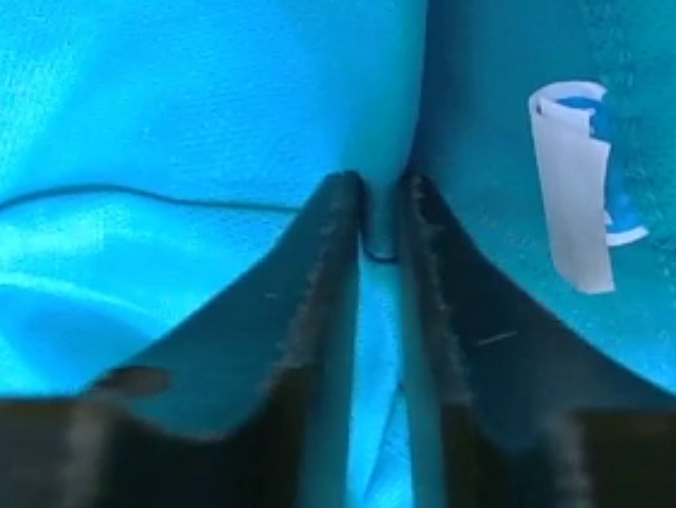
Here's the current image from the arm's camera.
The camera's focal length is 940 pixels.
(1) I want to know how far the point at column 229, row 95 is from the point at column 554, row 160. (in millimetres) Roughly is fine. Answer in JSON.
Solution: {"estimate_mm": 64}
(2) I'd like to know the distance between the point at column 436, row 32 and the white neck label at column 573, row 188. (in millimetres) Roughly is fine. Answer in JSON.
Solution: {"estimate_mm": 36}
